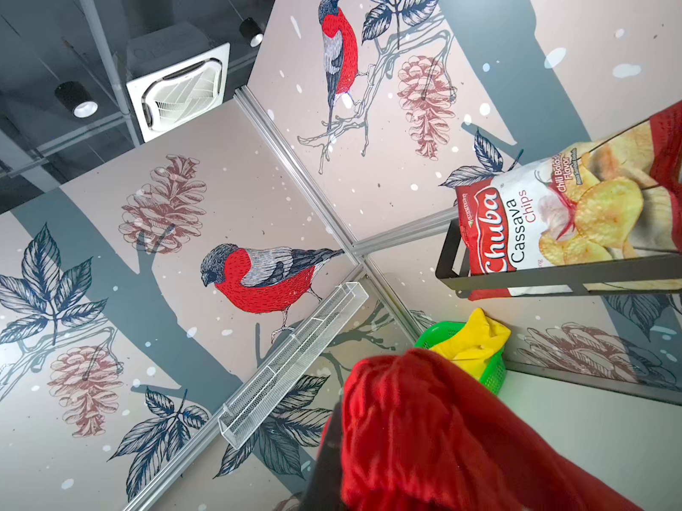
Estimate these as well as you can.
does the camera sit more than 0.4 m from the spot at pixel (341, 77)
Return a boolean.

true

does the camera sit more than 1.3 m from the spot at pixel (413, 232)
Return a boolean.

false

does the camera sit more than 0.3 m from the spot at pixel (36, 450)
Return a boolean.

true

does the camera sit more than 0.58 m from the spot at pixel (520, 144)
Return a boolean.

false

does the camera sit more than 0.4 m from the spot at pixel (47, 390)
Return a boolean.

true

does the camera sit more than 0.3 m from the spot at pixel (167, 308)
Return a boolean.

true

